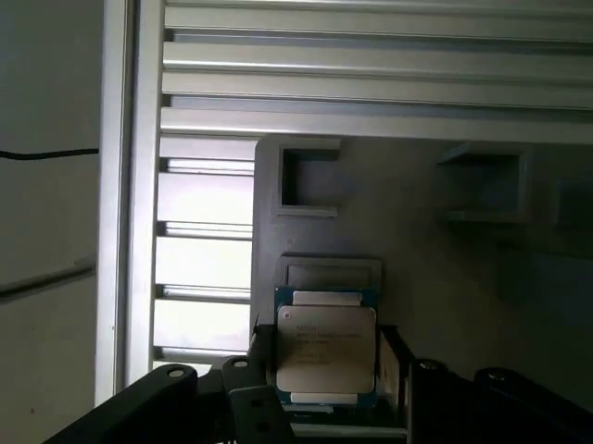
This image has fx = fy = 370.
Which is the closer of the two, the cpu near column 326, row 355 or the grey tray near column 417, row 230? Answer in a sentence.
In this photo, of the cpu near column 326, row 355 and the grey tray near column 417, row 230, the one closer to the camera is the cpu.

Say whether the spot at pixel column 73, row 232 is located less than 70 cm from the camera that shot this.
No.

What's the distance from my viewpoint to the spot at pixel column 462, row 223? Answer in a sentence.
The spot at pixel column 462, row 223 lies at roughly 21.6 cm from the camera.

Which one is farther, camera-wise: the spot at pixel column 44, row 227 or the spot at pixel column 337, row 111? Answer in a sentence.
Out of the spot at pixel column 44, row 227 and the spot at pixel column 337, row 111, the one further from the camera is the spot at pixel column 44, row 227.

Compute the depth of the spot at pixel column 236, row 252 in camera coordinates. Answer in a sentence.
From the lens, the spot at pixel column 236, row 252 is about 22.7 cm away.

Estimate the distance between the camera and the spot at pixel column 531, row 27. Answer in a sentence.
The distance between the camera and the spot at pixel column 531, row 27 comes out to 21.7 cm.

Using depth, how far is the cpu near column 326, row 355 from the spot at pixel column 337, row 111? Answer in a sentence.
The cpu near column 326, row 355 and the spot at pixel column 337, row 111 are 14.2 cm apart.

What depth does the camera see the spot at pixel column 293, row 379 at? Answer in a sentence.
The spot at pixel column 293, row 379 has a depth from the camera of 15.8 cm.

